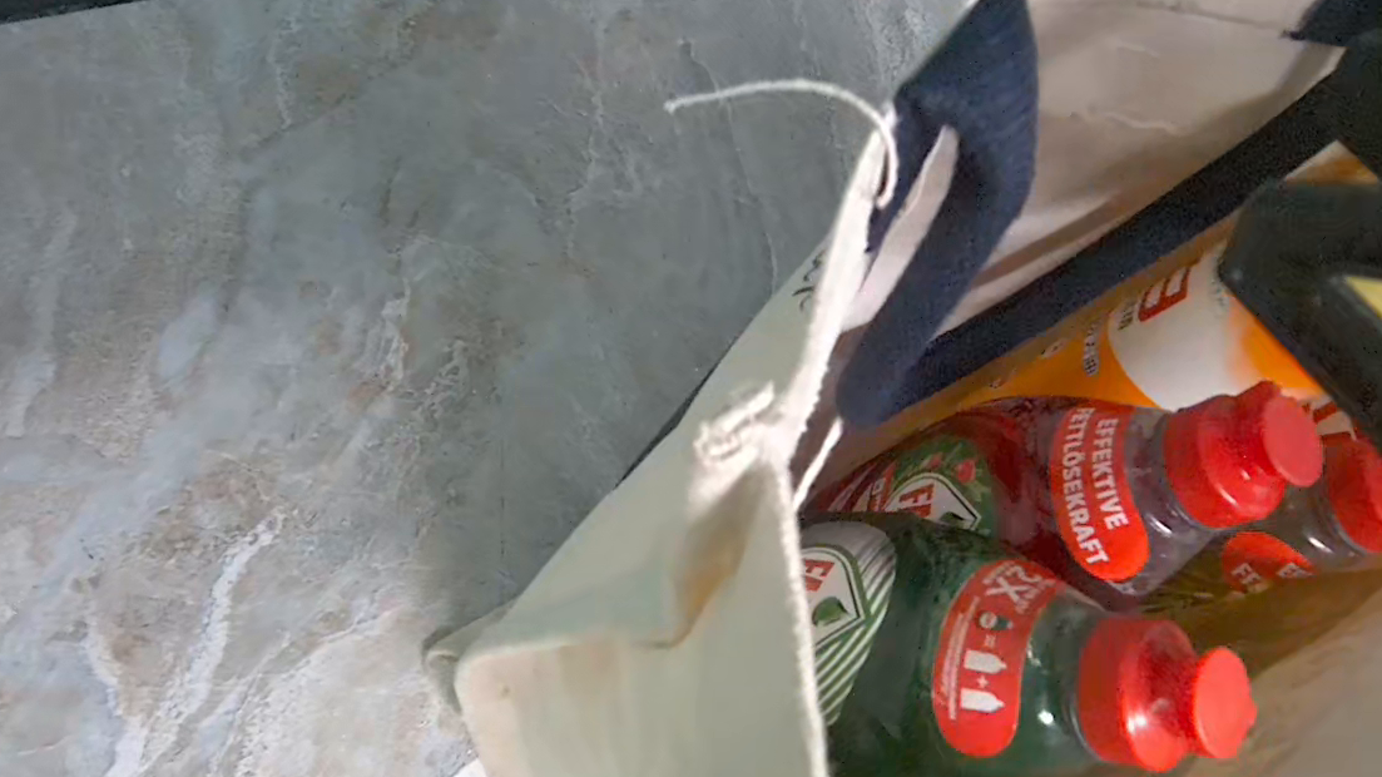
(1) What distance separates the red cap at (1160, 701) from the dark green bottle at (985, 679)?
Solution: around 39 mm
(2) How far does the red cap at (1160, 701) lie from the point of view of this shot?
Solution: around 183 mm
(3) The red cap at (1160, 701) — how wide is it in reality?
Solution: around 39 mm
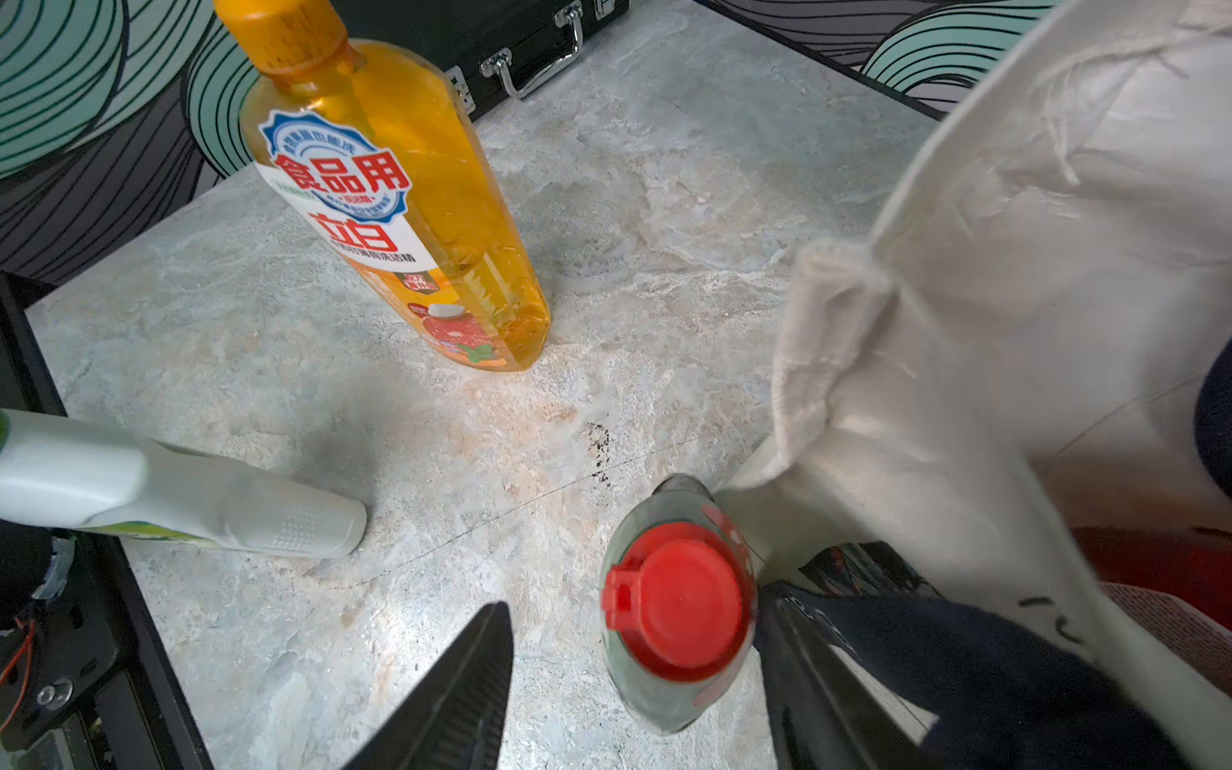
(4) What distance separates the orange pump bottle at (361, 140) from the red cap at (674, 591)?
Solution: around 182 mm
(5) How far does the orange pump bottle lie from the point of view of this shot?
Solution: around 162 mm
